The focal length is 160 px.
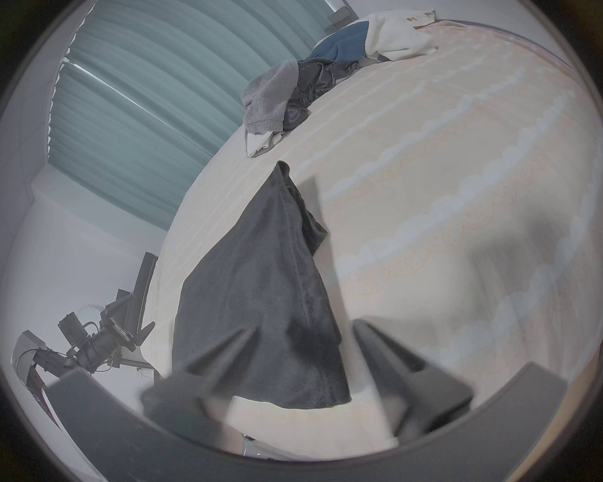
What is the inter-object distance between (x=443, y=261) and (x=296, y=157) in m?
0.226

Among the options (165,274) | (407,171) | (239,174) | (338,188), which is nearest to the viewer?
(407,171)

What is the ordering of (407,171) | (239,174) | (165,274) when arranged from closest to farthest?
(407,171) < (239,174) < (165,274)

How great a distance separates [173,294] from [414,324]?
54.7 centimetres

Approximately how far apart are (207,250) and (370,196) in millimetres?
319

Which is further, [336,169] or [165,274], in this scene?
[165,274]

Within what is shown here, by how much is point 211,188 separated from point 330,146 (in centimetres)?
52.0

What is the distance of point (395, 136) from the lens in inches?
5.24

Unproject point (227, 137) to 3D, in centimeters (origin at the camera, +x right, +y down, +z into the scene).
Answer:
(-71.1, -100.3, 133.0)

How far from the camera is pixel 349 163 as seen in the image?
0.158m

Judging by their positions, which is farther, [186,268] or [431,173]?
[186,268]

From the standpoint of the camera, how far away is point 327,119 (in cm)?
22.9

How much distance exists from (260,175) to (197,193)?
2.348 ft

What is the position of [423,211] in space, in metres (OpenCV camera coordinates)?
(0.085, -0.021, 0.095)

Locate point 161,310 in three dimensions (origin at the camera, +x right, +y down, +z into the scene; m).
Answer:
(-0.489, 0.240, 0.437)

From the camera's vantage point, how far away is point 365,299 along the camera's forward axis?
0.324 ft

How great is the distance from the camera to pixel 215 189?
48.9cm

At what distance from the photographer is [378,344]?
75 mm

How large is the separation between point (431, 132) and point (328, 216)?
5.11 inches

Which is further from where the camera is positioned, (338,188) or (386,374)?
(338,188)

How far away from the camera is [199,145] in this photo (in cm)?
131.5

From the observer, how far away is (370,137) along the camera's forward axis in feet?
0.504

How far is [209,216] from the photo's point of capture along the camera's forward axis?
1.323 ft
